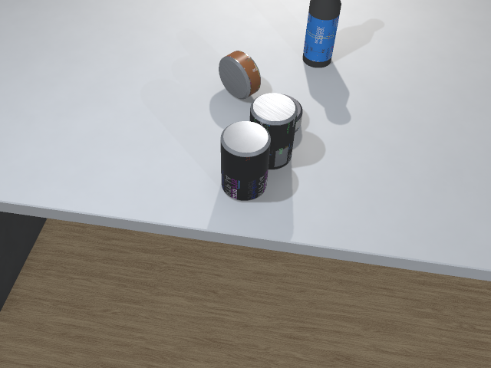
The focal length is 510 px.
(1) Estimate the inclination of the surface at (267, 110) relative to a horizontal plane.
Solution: 0 degrees.
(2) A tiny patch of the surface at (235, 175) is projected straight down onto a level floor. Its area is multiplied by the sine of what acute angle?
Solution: 0 degrees.
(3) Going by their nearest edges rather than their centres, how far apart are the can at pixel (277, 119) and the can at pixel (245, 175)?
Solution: 0.6 cm.
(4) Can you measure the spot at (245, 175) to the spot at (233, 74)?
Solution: 25.4 cm.
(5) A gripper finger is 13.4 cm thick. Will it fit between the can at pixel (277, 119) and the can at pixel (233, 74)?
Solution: No.
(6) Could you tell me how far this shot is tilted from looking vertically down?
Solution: 40 degrees.
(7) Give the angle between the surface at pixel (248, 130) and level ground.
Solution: 0 degrees.
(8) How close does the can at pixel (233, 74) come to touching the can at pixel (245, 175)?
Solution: 15.3 cm.
